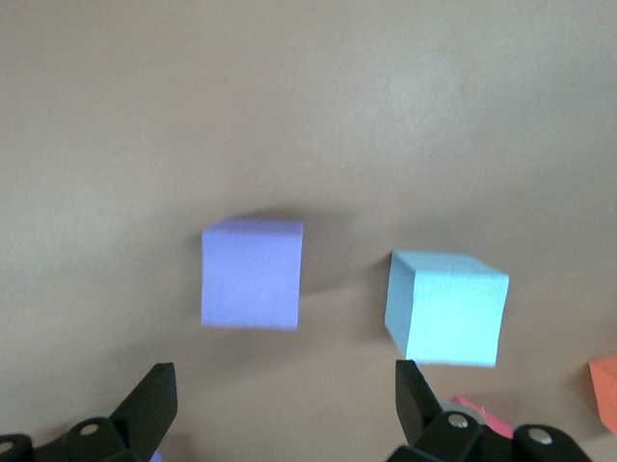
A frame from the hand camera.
- Sideways distance, fingertips to the pebbly light blue cube at pixel (446,297)?
(A) left 9.6cm (B) right 9.6cm
- B
- What move in the plane normal to the approach direction makes the tool tip face the purple block at pixel (252,254) head-on?
(A) left 2.4cm, down 3.9cm (B) right 2.4cm, down 3.9cm (C) left 2.4cm, up 3.9cm (D) right 2.4cm, up 3.9cm
- C
- the depth at the pebbly light blue cube at pixel (446,297)?
(A) 23.2cm (B) 14.7cm
- A
- What's the forward offset of the purple block at pixel (252,254) from the fingertips along the tool axis?
(A) 4.7cm (B) 6.8cm
- B
